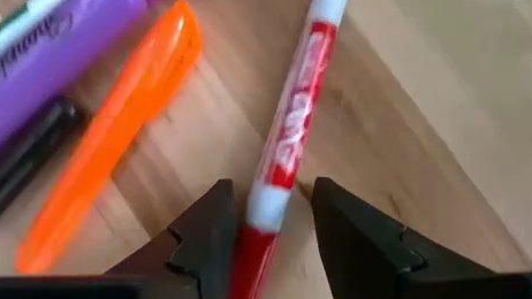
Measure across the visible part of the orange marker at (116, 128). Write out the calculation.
True size ≈ 8.4 cm
Edges: (18, 270), (195, 15)
Apparent size = √((195 - 18)² + (270 - 15)²) = 310 px
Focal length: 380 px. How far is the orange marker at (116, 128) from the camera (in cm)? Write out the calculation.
Distance = focal length · true size / apparent size = 380 · 8.4 / 310 = 10.3 cm
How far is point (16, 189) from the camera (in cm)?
10.1
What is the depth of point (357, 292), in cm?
7.5
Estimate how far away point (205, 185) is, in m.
0.11
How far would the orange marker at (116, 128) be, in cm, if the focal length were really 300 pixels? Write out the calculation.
Distance = focal length · true size / apparent size = 300 · 8.4 / 310 = 8.1 cm
